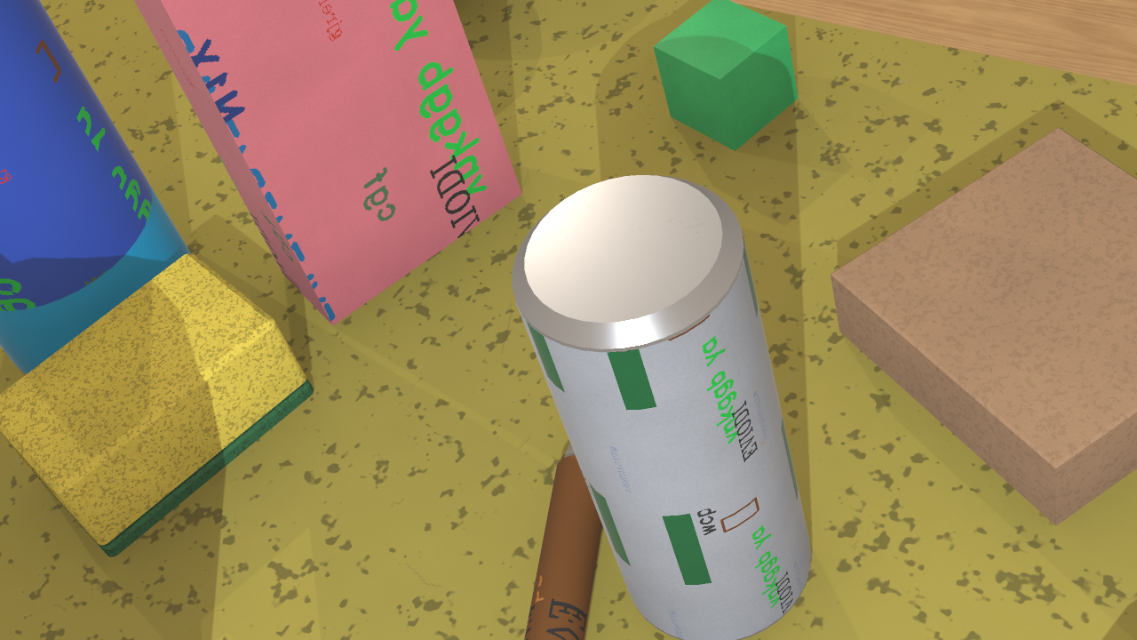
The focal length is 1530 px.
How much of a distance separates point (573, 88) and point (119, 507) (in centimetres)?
23.5

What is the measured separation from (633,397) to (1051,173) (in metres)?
0.196

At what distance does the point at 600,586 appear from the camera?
0.443 metres

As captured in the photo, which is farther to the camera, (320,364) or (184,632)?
(320,364)

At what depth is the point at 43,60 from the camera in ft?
1.587

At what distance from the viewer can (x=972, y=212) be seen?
0.466 m

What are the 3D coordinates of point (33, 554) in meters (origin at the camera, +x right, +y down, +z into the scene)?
(-0.175, 0.077, 0.503)

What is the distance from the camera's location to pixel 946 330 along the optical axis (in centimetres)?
43.8

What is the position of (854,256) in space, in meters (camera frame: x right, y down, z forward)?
(0.094, -0.021, 0.504)

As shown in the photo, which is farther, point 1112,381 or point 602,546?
point 602,546

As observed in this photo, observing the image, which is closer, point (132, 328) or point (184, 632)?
point (184, 632)

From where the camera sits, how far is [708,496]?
1.206ft

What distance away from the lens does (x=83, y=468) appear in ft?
1.540

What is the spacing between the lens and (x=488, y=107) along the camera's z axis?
530 millimetres

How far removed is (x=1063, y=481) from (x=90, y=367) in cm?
30.2

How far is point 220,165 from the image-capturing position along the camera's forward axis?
0.616 m

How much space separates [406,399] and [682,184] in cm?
18.7
